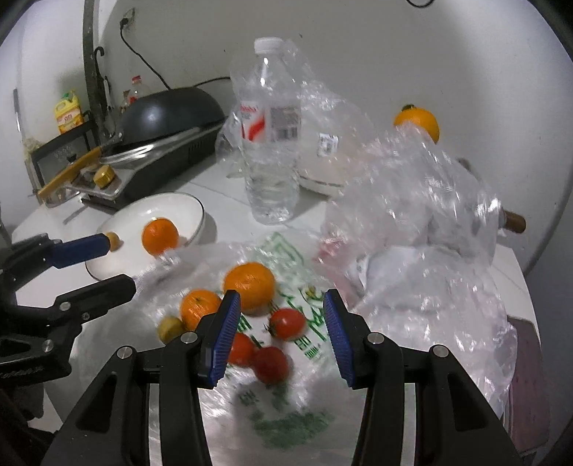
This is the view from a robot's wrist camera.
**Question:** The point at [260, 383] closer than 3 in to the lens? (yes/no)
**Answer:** No

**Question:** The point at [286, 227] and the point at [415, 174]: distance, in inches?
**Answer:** Around 6.9 in, point to point.

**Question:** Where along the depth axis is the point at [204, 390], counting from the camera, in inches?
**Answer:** It's roughly 5.2 in from the lens.

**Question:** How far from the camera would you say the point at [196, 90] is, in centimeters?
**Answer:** The camera is 44.2 cm from the point at [196, 90].

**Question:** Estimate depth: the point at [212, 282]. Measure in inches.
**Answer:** It's roughly 8.3 in from the lens.

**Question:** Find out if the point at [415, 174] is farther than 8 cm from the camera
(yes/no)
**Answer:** Yes

